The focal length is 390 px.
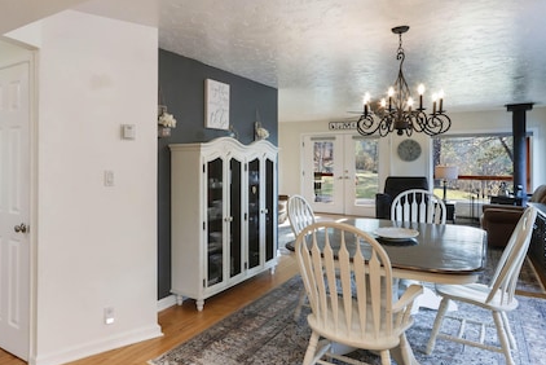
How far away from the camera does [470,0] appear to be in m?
2.53

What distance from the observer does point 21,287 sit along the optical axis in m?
2.39

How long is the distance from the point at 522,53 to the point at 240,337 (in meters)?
3.53

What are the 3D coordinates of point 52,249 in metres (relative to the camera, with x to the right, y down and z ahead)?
(-1.39, 0.42, 2.31)

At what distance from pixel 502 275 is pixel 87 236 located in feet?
8.34

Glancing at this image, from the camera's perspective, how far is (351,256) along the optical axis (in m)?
2.37

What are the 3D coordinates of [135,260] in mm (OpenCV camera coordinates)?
(-1010, 569, 2748)

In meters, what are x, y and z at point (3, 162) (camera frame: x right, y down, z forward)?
(-1.85, -0.14, 2.46)

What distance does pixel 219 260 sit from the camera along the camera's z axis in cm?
360

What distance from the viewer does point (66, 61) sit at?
2.34 m

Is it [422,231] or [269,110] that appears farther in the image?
[269,110]

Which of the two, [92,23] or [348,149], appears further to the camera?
[348,149]

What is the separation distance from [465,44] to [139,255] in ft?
10.4

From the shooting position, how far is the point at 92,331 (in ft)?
8.27

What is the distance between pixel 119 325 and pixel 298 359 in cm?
124

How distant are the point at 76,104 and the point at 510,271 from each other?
2804mm

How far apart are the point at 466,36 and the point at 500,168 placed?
612 cm

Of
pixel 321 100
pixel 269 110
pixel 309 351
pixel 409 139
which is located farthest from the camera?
pixel 409 139

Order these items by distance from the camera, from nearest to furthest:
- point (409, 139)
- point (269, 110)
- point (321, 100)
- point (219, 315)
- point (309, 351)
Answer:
point (309, 351) < point (219, 315) < point (269, 110) < point (321, 100) < point (409, 139)

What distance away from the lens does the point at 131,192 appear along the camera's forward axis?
107 inches

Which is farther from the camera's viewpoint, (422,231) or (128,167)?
(422,231)

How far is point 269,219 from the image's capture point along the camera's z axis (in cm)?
448

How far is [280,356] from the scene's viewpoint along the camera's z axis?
2607mm
